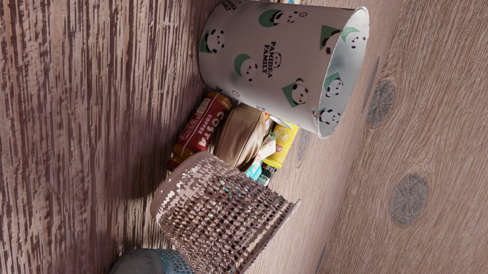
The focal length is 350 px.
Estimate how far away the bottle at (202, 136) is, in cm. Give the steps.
Edge pixels: (221, 93), (170, 171)
Actual size ≈ 18.0 cm
Apparent size = √((221 - 170)² + (171 - 93)²) = 93 px
Distance = focal length · actual size / apparent size = 350 · 18.0 / 93 = 67.7 cm
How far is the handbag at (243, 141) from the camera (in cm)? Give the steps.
Edge pixels: (255, 108), (227, 163)
Actual size ≈ 13.2 cm
Apparent size = √((255 - 227)² + (163 - 108)²) = 62 px
Distance = focal length · actual size / apparent size = 350 · 13.2 / 62 = 74.5 cm
